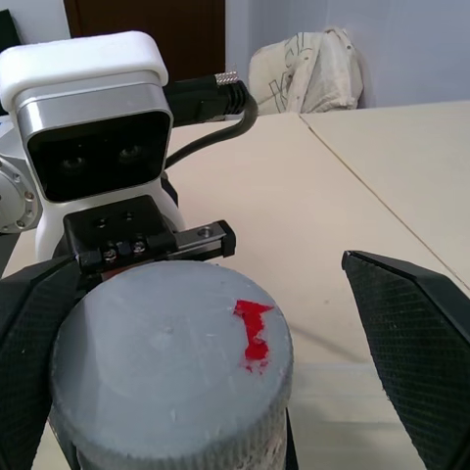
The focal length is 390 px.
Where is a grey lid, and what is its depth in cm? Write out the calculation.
Position in the image: (171, 345)
Edges: (51, 365), (292, 365)
Size in the image = 292 − 51 = 241 px
Actual size ≈ 4.5 cm
Distance = focal length × actual size / size in the image = 390 × 4.5 / 241 = 7.3 cm
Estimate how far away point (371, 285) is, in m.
0.087
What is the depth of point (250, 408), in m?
0.065
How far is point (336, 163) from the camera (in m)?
0.517
